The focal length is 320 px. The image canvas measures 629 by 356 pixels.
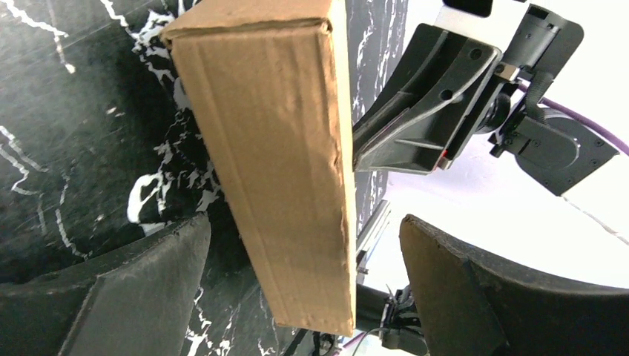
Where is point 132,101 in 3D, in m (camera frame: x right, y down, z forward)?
(-0.066, -0.030, 0.119)

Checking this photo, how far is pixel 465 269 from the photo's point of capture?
0.281 feet

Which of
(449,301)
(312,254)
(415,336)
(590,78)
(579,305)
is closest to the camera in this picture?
(579,305)

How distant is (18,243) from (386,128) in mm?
195

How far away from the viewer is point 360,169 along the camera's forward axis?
8.40 inches

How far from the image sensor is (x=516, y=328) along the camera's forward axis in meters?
0.064

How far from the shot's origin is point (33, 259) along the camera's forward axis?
9.9 cm

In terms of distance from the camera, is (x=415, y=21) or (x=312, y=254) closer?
(x=312, y=254)

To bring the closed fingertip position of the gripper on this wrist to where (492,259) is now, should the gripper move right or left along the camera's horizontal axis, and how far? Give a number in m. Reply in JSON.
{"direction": "right", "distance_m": 0.054}

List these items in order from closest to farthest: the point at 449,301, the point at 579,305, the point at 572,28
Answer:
the point at 579,305 < the point at 449,301 < the point at 572,28

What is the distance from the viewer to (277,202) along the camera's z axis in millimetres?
110

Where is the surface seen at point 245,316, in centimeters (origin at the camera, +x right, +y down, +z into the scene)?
(-4.5, 9.5, 22.5)

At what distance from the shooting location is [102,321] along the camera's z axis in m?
0.071

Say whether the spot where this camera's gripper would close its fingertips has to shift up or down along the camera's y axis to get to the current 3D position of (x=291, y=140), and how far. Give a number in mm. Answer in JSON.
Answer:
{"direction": "up", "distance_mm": 30}

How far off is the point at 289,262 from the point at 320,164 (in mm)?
51

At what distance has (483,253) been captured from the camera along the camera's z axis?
0.096 m

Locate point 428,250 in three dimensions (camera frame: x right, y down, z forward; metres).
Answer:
(0.042, 0.024, 0.112)

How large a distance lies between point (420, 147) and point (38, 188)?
233 millimetres

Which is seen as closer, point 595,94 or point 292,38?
point 292,38

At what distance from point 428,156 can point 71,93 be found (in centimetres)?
22.8

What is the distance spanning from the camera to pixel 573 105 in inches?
19.93

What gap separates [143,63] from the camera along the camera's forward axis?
12.0cm

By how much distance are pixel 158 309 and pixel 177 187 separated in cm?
6.4

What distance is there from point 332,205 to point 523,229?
2.134 feet

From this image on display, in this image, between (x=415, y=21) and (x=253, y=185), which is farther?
(x=415, y=21)

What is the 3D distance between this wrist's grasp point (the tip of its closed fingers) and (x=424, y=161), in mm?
145

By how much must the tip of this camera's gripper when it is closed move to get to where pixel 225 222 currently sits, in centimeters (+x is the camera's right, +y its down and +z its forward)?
(-4.5, 0.6, 3.6)
